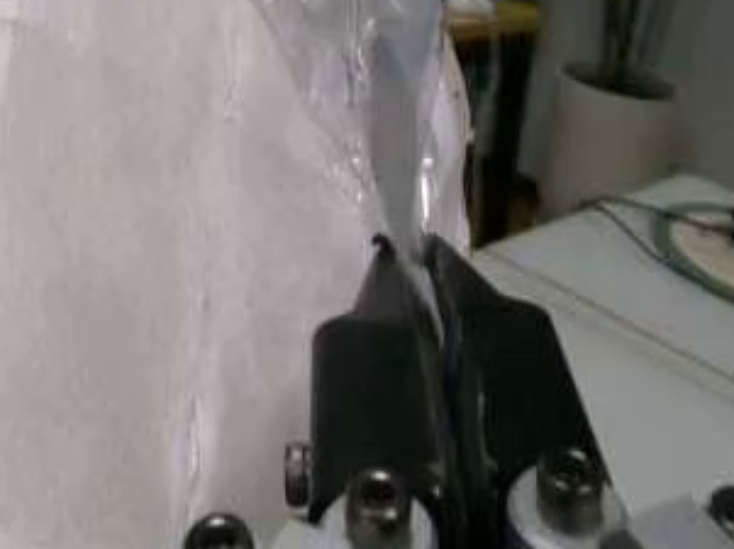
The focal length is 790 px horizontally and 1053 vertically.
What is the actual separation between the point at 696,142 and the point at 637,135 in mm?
357

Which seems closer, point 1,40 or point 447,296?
point 447,296

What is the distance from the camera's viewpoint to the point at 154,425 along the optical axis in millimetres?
151

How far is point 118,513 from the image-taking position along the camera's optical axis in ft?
0.478

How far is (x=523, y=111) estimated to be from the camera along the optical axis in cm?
187.8

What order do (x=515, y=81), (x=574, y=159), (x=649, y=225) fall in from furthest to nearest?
(x=574, y=159), (x=515, y=81), (x=649, y=225)

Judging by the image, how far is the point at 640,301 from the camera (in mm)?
698

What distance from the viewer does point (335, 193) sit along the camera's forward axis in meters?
0.159

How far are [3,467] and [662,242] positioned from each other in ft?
2.454

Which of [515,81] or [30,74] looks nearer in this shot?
[30,74]

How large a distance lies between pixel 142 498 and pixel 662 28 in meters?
2.697

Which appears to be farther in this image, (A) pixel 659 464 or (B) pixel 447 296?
(A) pixel 659 464

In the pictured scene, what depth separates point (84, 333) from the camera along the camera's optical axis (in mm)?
154

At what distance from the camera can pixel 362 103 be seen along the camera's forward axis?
0.512 ft

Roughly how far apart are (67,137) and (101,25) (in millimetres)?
21

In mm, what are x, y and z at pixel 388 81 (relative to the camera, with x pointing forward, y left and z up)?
(158, -4, 29)

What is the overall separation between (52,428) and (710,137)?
8.962 ft

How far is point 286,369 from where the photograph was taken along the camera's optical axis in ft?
0.500

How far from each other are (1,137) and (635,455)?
46.1cm

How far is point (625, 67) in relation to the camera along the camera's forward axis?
258.2 centimetres

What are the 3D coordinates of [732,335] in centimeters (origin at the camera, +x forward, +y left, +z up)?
(67.2, -30.5, -3.8)

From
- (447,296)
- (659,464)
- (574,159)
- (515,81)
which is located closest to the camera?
(447,296)

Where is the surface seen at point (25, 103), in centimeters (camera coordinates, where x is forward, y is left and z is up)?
(16.5, 7.2, 2.7)
